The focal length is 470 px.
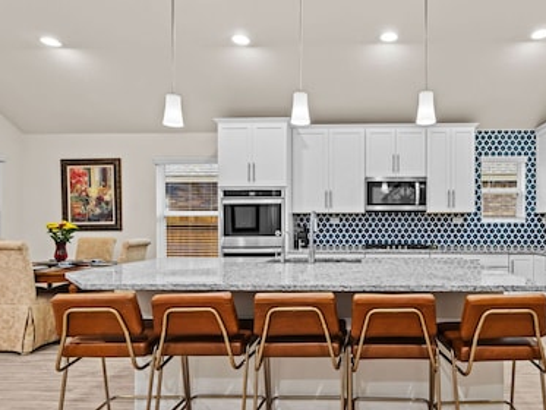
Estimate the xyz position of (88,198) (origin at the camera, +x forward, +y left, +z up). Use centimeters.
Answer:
(685, 243, 8)

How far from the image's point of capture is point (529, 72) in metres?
4.77

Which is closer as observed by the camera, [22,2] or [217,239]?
[22,2]

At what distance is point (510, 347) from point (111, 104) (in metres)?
5.56

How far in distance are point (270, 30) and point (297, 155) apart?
63.0 inches

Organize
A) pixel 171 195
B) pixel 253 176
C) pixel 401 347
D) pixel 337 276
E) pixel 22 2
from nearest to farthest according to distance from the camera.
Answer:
pixel 401 347 < pixel 337 276 < pixel 22 2 < pixel 253 176 < pixel 171 195

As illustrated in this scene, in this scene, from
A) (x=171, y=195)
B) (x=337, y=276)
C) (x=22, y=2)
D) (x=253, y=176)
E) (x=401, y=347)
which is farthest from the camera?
(x=171, y=195)

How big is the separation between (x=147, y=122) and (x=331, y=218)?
2.70 meters

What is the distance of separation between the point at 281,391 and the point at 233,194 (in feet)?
10.5

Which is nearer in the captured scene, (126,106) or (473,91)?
(473,91)

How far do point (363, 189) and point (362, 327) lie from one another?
12.0 feet

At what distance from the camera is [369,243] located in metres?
5.83

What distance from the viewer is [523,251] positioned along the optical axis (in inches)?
197

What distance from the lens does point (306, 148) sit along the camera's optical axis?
5737 mm

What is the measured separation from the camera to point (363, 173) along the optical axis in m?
5.57

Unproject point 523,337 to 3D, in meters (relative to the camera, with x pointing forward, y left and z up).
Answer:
(1.98, -1.15, -0.61)

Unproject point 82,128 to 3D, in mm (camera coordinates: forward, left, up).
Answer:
(6755, 2458, 1011)

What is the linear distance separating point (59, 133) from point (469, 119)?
545 cm

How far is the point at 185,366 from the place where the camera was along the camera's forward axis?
106 inches

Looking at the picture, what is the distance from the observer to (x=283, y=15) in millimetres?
4329

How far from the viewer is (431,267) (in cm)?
287

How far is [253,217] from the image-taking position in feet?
18.2

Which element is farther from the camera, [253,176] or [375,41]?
[253,176]
